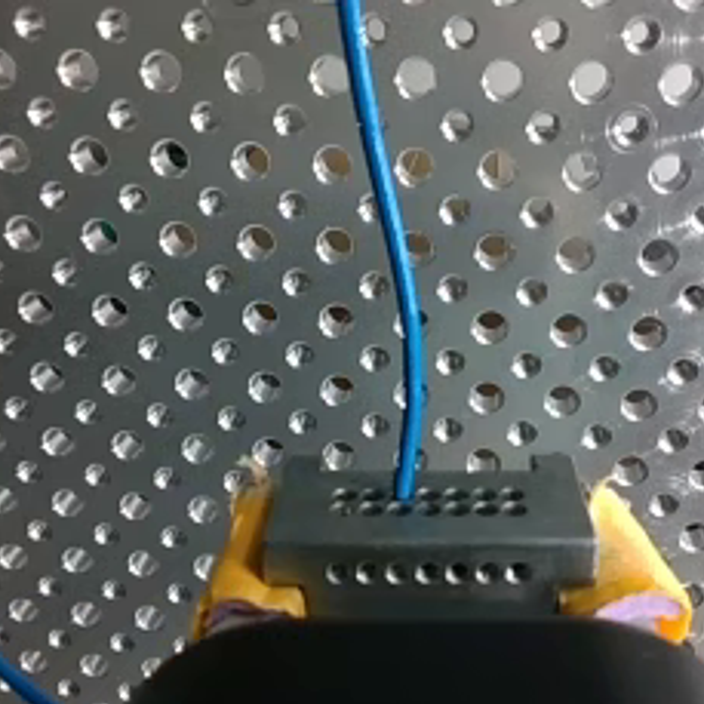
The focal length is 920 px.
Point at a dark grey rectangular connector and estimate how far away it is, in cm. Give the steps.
Pixel: (474, 551)
Endpoints: (265, 536), (591, 536)
Apparent span = 591 - 265 = 326 px
Actual span ~ 4.0 cm
Distance = focal length * actual span / apparent span = 920 * 4.0 / 326 = 11.3 cm
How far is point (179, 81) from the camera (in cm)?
21.9
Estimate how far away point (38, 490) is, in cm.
27.1
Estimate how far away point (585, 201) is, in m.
0.22
